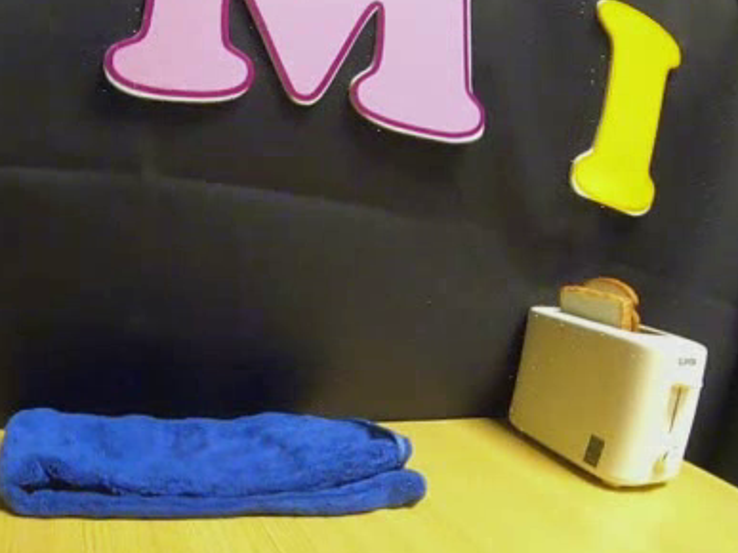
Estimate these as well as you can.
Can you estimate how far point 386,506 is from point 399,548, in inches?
Looks like 2.6 in.

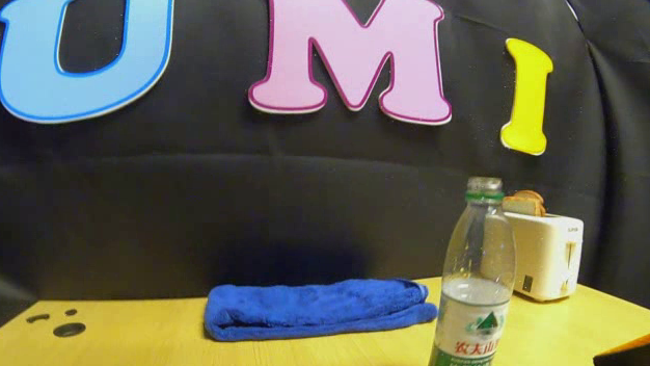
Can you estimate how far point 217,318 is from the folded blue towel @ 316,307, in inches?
Looks like 6.5 in.

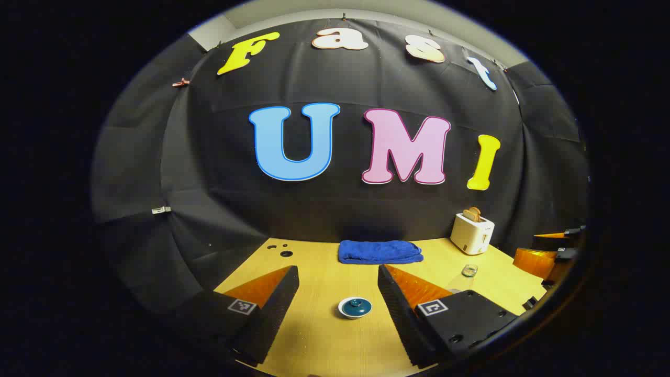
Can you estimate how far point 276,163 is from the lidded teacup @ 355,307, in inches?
Looks like 23.1 in.

